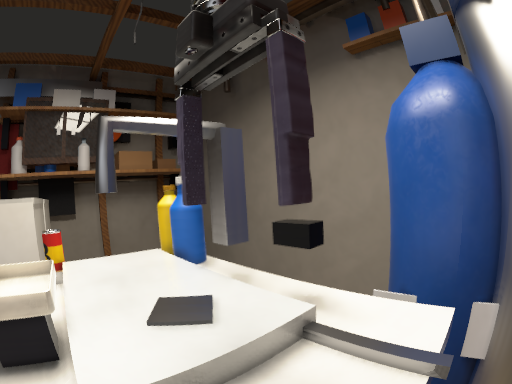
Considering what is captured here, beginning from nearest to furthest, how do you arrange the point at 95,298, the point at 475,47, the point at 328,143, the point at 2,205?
1. the point at 95,298
2. the point at 475,47
3. the point at 2,205
4. the point at 328,143

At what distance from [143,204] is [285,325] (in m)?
3.066

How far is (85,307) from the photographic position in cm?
32.9

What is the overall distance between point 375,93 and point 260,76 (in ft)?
4.058

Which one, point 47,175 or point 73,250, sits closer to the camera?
point 47,175

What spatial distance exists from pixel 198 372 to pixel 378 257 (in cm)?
173.9

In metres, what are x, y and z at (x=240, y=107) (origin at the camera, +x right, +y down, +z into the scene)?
(-0.165, -0.898, 2.701)

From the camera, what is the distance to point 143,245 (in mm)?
2992

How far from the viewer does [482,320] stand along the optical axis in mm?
437

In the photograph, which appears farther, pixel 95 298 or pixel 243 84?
pixel 243 84

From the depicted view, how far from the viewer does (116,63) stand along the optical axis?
2439 millimetres

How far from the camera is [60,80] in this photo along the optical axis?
209.1 cm

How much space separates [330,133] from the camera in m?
1.918

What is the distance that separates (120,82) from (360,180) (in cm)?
294.8

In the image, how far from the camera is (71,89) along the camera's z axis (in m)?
2.187

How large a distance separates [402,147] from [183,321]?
662mm

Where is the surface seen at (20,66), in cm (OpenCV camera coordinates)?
(-270.4, -144.1, 191.4)

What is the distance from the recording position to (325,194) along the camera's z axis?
1.990 meters

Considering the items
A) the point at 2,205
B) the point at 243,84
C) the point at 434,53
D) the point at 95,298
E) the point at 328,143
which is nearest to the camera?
the point at 95,298

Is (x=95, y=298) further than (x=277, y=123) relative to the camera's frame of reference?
Yes

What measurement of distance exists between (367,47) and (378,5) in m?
0.384

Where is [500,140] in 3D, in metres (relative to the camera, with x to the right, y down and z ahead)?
(0.579, -0.122, 0.425)

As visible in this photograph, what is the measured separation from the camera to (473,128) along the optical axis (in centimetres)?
46.3
